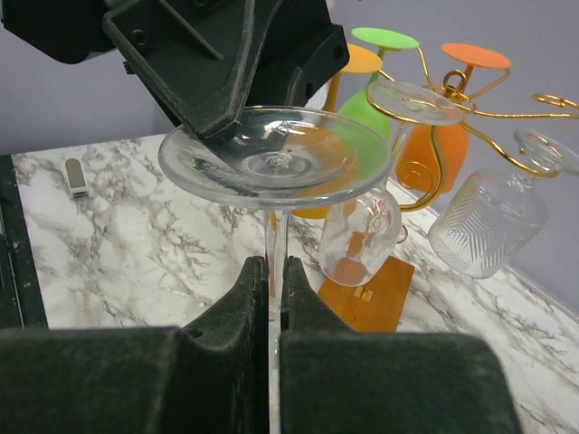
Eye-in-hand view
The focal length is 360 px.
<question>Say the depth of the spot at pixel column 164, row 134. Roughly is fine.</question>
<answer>35 in</answer>
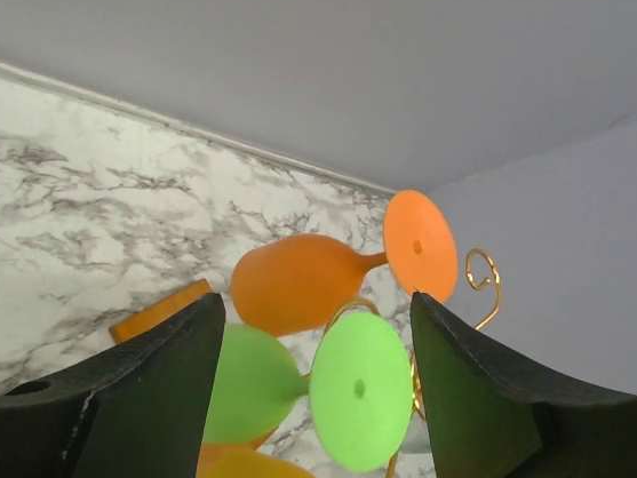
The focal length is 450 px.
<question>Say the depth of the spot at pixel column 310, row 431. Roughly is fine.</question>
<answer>25 in</answer>
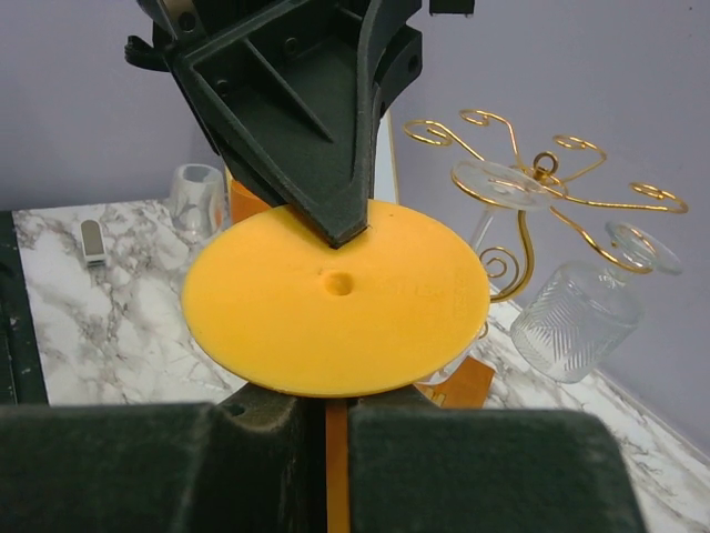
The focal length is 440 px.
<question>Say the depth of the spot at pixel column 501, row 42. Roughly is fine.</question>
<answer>29 in</answer>
